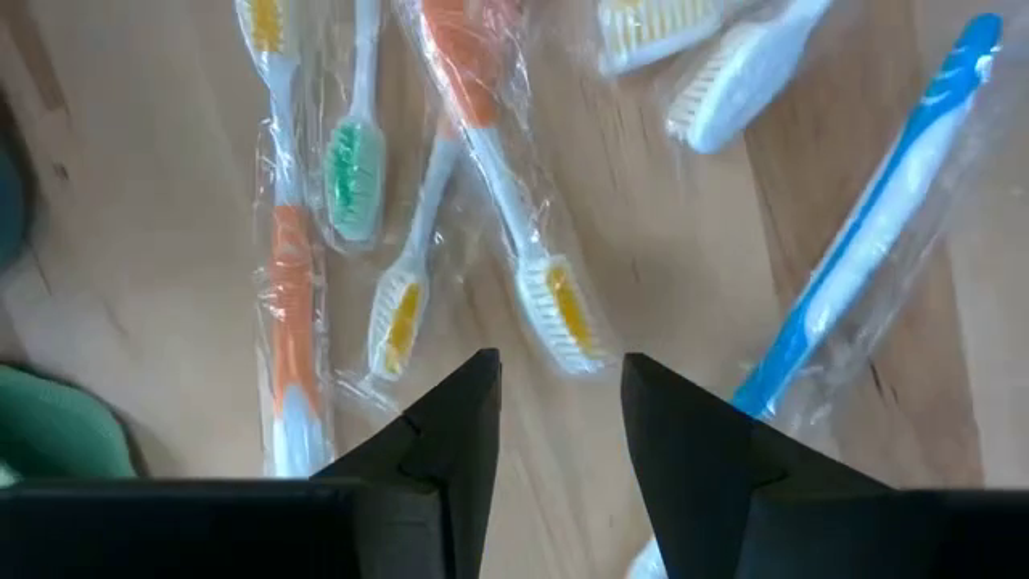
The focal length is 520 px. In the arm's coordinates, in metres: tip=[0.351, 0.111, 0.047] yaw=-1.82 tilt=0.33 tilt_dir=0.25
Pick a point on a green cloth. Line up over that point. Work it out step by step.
Green cloth: at (61, 435)
Going straight down, the gripper lands at: (572, 365)
Error right in the image ≈ -0.156 m
Error up in the image ≈ -0.026 m
Image right, in the arm's axes = (cos(yaw), sin(yaw)) = (cos(-1.82), sin(-1.82)) = (-0.247, -0.969)
Image up, in the arm's axes = (-sin(yaw), cos(yaw)) = (0.969, -0.247)
Move = error right · image right + error up · image up = -0.156 · (-0.247, -0.969) + (-0.026) · (0.969, -0.247) = (0.013, 0.158) m
Target = tip + move = (0.351, 0.111) + (0.013, 0.158) = (0.364, 0.269) m
Distance to move = √(0.013² + 0.158²) = 0.159 m
Lined up already (within 0.02 m)? 0.159 ≥ 0.02, so no
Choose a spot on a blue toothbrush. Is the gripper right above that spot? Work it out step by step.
Blue toothbrush: at (885, 211)
Going straight down, the gripper lands at: (572, 365)
Error right in the image ≈ 0.075 m
Error up in the image ≈ 0.037 m
Image right, in the arm's axes = (cos(yaw), sin(yaw)) = (cos(-1.82), sin(-1.82)) = (-0.247, -0.969)
Image up, in the arm's axes = (-sin(yaw), cos(yaw)) = (0.969, -0.247)
Move = error right · image right + error up · image up = 0.075 · (-0.247, -0.969) + 0.037 · (0.969, -0.247) = (0.017, -0.082) m
Target = tip + move = (0.351, 0.111) + (0.017, -0.082) = (0.368, 0.029) m
Distance to move = √(0.017² + (-0.082)²) = 0.084 m
Lined up (within 0.02 m)? 0.084 ≥ 0.02, so no
